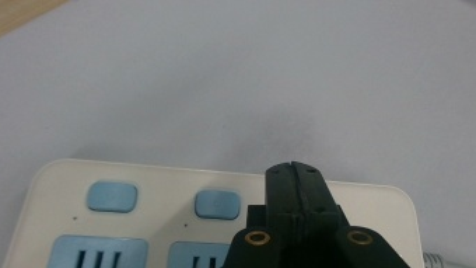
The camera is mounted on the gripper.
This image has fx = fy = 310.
Q: What's the actual width across the blue switch? Measure in centimeters. Leave out the unit.
A: 1.2
Q: The strip at pixel (x=49, y=204) and the blue switch at pixel (x=217, y=204): distance? Measure in centimeters. Leave out the unit.
A: 6.5
Q: What length does the blue switch have? Measure in centimeters. Leave out the unit.
A: 1.8
Q: What depth would a depth sensor at the camera report for the blue switch? Measure in centimeters. Leave out the unit.
A: 12.6
Q: Distance of the strip from the lens? Measure in centimeters. Leave out the unit.
A: 11.7
